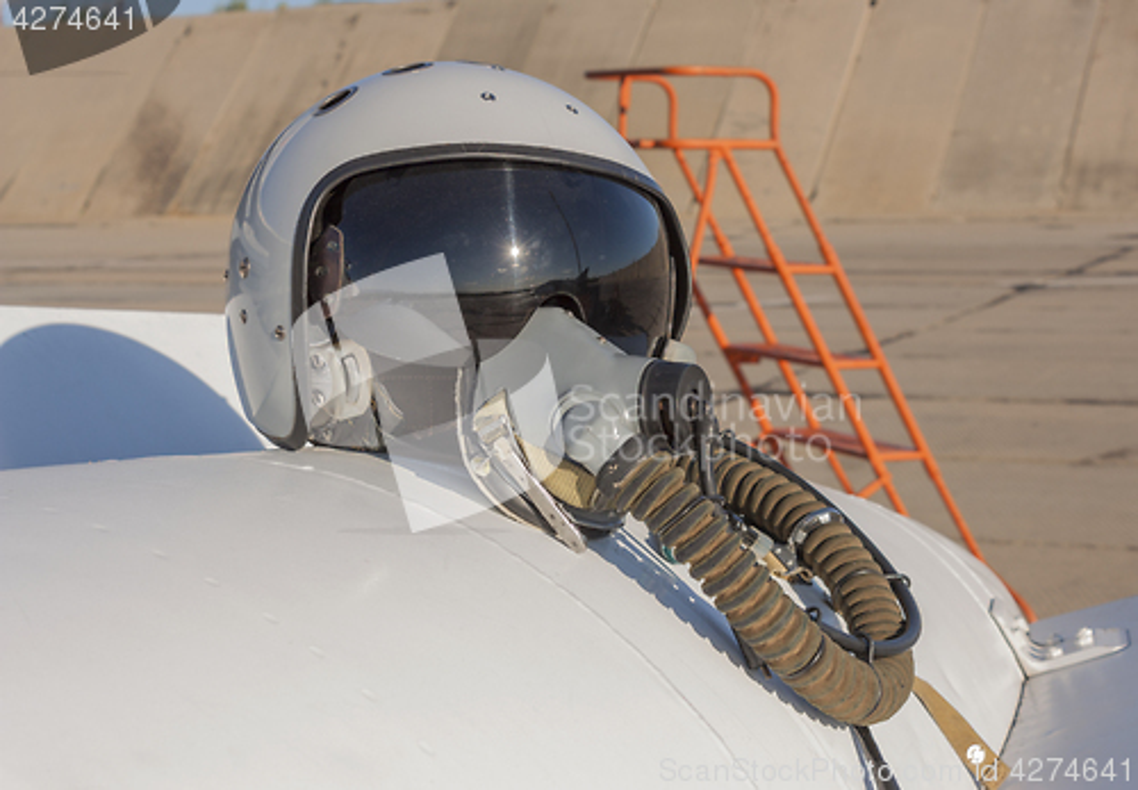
**Which is closer to where the photo was taken from, the helmet shell or the coiled breathing hose seen at [756, 586]?**
The coiled breathing hose.

**For my lab report, what is the width of the pilot helmet seen at [435, 249]?**
About 0.278 m.

**Could you tell me the width of the helmet shell?**
About 0.261 m.

**Estimate how far from the lens the mask bayonet clip is.**
About 0.842 m.

**How long is the mask bayonet clip please?**
About 0.096 m.

